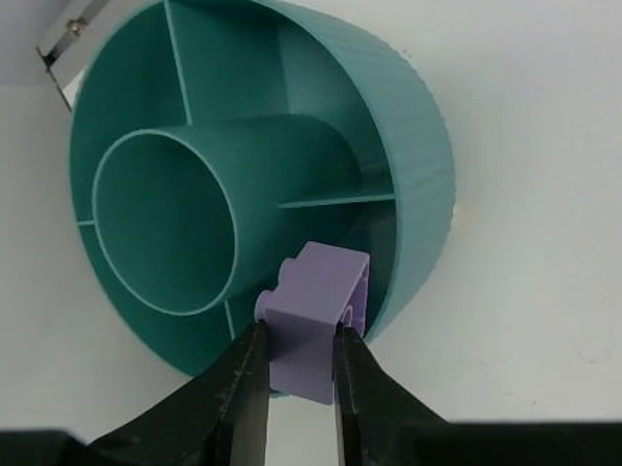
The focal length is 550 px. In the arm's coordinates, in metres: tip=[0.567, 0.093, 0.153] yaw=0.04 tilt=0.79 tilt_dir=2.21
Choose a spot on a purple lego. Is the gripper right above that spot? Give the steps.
Purple lego: at (318, 296)
Going straight down, the gripper lands at: (303, 338)
Error right in the picture ≈ 0.002 m
Error up in the picture ≈ 0.011 m
Picture right, in the arm's axes = (cos(yaw), sin(yaw)) = (cos(0.04), sin(0.04)) = (0.999, 0.040)
Picture up, in the arm's axes = (-sin(yaw), cos(yaw)) = (-0.040, 0.999)
Move = error right * picture right + error up * picture up = 0.002 * (0.999, 0.040) + 0.011 * (-0.040, 0.999) = (0.002, 0.011) m
New position = tip + move = (0.567, 0.093) + (0.002, 0.011) = (0.569, 0.104) m
Length of the move = sqrt(0.002^2 + 0.011^2) = 0.011 m
Lined up (within 0.02 m)? 0.011 < 0.02, so yes
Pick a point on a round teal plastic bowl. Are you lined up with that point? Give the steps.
Round teal plastic bowl: at (249, 128)
Going straight down, the gripper lands at: (303, 338)
Error right in the picture ≈ -0.050 m
Error up in the picture ≈ 0.056 m
Picture right, in the arm's axes = (cos(yaw), sin(yaw)) = (cos(0.04), sin(0.04)) = (0.999, 0.040)
Picture up, in the arm's axes = (-sin(yaw), cos(yaw)) = (-0.040, 0.999)
Move = error right * picture right + error up * picture up = -0.050 * (0.999, 0.040) + 0.056 * (-0.040, 0.999) = (-0.052, 0.054) m
New position = tip + move = (0.567, 0.093) + (-0.052, 0.054) = (0.515, 0.147) m
Length of the move = sqrt((-0.052)^2 + 0.054^2) = 0.075 m
Lined up (within 0.02 m)? 0.075 >= 0.02, so no
